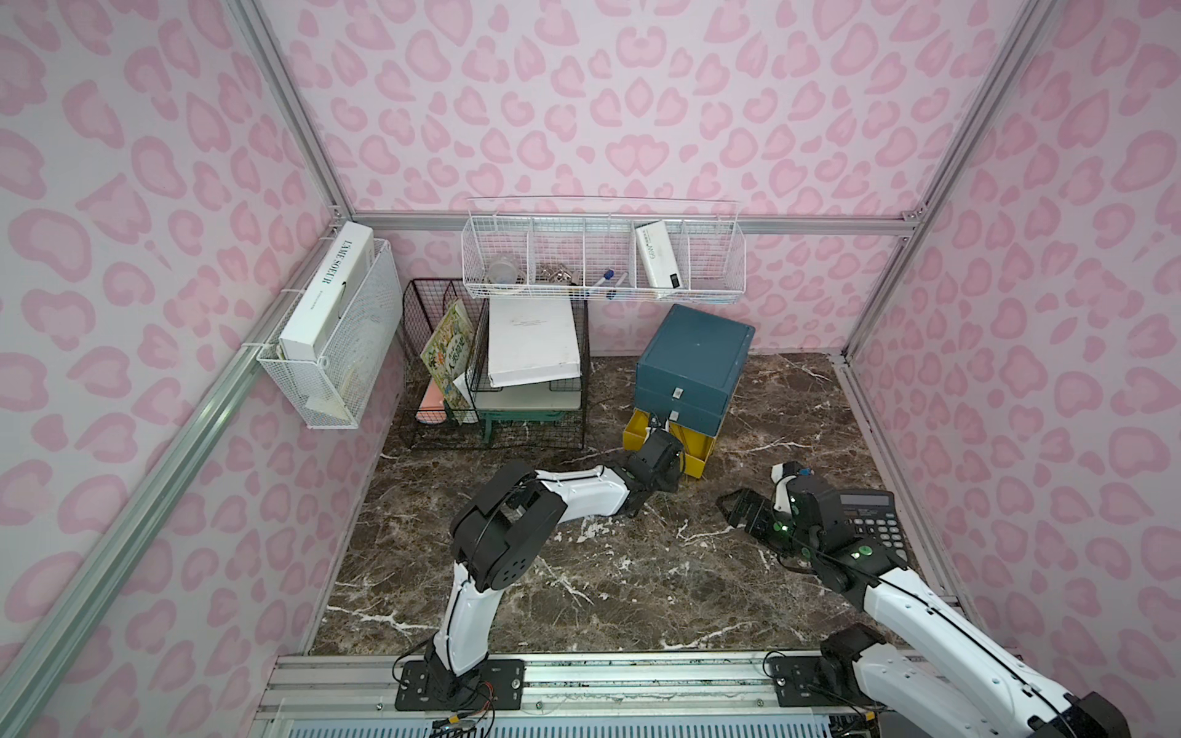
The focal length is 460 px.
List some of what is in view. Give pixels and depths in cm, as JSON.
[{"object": "black wire file rack", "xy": [488, 372], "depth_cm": 86.4}, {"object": "white paper stack", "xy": [537, 342], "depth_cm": 91.1}, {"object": "white small box", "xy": [662, 268], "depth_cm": 93.9}, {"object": "black calculator", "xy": [876, 512], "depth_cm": 91.3}, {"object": "colorful picture book", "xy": [449, 357], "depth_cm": 101.0}, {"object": "green stool frame", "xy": [488, 417], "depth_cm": 97.7}]
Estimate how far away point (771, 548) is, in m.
0.745
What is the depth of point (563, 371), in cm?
87.9
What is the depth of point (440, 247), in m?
1.037
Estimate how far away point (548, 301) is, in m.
1.013
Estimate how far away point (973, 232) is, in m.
0.867
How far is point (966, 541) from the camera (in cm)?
89.4
